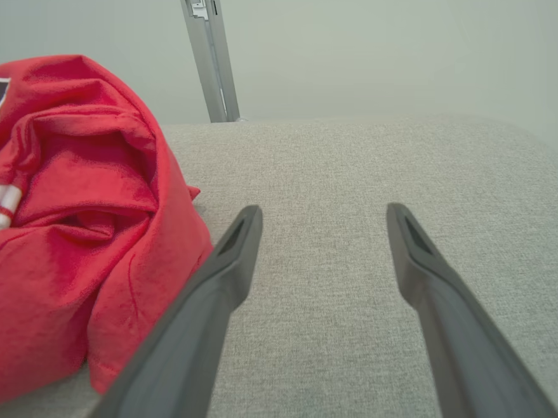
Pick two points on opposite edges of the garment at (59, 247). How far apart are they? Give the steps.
Actual size: about 17.4 cm
Opposite edges: (59, 56), (59, 378)
Size in pixels = 378 - 56 = 322 px
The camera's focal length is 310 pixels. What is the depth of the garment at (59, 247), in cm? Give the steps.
Depth = focal length * actual size / size in pixels = 310 * 17.4 / 322 = 16.8 cm
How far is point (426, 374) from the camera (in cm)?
16.5
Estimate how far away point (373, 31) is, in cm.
66.2
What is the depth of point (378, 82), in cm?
72.7
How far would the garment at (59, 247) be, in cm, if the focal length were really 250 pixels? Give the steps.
Depth = focal length * actual size / size in pixels = 250 * 17.4 / 322 = 13.5 cm
